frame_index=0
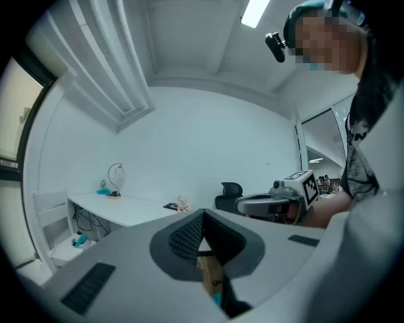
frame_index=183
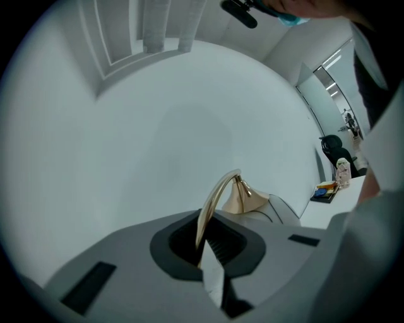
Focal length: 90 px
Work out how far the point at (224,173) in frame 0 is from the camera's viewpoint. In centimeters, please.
118.2
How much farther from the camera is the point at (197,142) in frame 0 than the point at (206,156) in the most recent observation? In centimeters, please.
90.0
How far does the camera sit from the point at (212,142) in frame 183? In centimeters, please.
30.3
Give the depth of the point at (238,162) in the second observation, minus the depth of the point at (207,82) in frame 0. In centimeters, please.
-118.5
